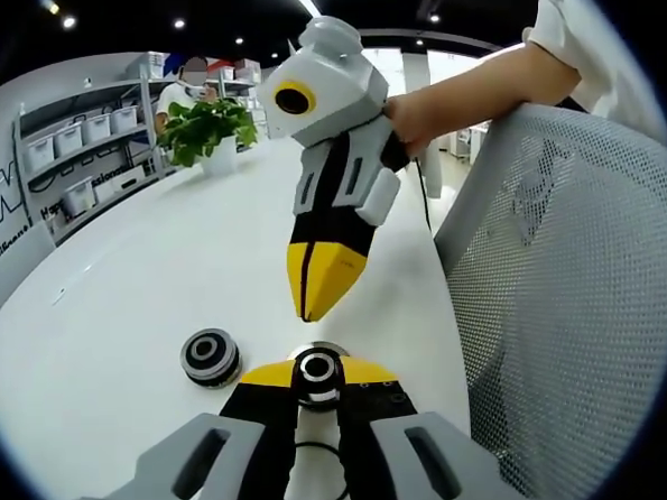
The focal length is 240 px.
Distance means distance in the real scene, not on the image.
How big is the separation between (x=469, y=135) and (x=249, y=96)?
4262 millimetres

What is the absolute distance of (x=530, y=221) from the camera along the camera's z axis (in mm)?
147

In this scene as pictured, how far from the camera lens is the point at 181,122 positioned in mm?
576

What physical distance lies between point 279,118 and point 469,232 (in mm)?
209

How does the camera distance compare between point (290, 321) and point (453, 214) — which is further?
point (453, 214)

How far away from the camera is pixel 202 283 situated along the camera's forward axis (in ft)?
0.728

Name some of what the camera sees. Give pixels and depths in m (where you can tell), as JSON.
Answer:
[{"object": "mesh chair", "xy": [567, 315]}, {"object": "wheel", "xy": [320, 373], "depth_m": 0.119}]

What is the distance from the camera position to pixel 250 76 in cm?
325.5

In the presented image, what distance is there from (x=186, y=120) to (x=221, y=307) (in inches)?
29.05

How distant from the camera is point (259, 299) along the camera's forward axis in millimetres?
198

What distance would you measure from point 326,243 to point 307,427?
106 mm

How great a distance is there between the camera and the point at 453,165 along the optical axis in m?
3.909

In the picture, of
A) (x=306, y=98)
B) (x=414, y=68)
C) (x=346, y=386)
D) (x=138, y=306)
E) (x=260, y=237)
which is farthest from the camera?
(x=414, y=68)

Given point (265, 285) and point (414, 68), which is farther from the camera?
point (414, 68)

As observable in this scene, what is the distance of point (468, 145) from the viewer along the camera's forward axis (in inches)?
155.86

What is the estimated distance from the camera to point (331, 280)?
129mm

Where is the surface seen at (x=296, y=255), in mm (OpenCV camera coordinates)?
(-23, 3, 149)

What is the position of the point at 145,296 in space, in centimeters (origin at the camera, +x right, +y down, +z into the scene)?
(-21.5, 5.3, 20.5)
